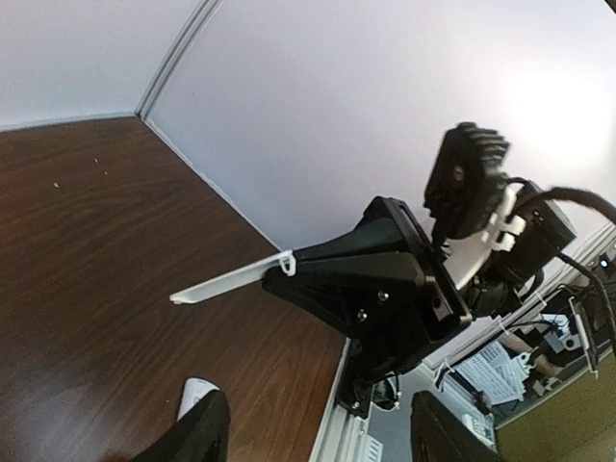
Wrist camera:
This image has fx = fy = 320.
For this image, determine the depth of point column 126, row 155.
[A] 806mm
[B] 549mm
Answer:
[B]
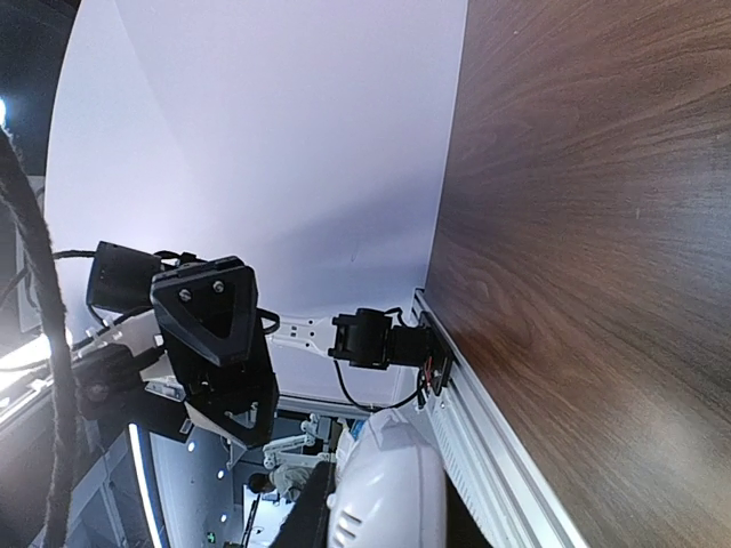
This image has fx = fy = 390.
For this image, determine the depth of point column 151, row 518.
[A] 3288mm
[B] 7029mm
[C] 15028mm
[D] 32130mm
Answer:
[A]
